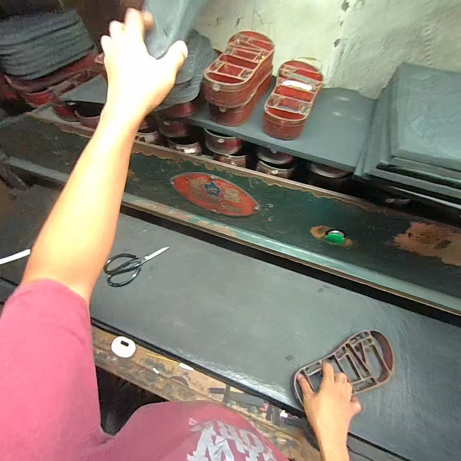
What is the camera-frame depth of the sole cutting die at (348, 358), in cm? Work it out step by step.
Edge pixels: (292, 389), (392, 349)
Actual span parallel to the image plane ≈ 25.0 cm
Span in the image = √((392 - 292)² + (389 - 349)²) = 108 px
Focal length ≈ 220 px
Depth = focal length × actual span / span in the image = 220 × 25.0 / 108 = 50.9 cm
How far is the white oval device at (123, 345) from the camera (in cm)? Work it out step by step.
Edge pixels: (110, 347), (136, 347)
Actual span parallel to the image plane ≈ 6.9 cm
Span in the image = 136 - 110 = 26 px
Depth = focal length × actual span / span in the image = 220 × 6.9 / 26 = 58.4 cm
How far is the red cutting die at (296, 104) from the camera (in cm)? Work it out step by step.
Edge pixels: (307, 59), (275, 138)
Actual span parallel to the image plane ≈ 18.0 cm
Span in the image = √((307 - 275)² + (138 - 59)²) = 85 px
Depth = focal length × actual span / span in the image = 220 × 18.0 / 85 = 46.6 cm
